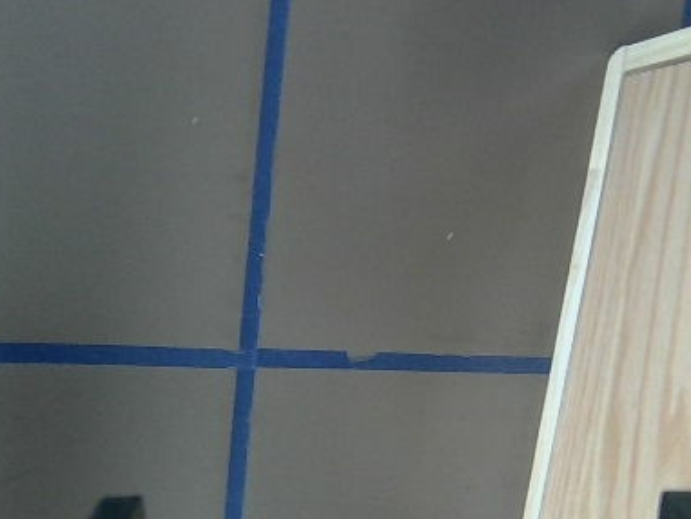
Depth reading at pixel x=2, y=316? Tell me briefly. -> Looks like 397 millimeters.
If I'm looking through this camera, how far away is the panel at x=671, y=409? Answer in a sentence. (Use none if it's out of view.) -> I'd estimate 389 millimeters.
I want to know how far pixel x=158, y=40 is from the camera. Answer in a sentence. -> The camera is 410 millimeters from pixel x=158, y=40.
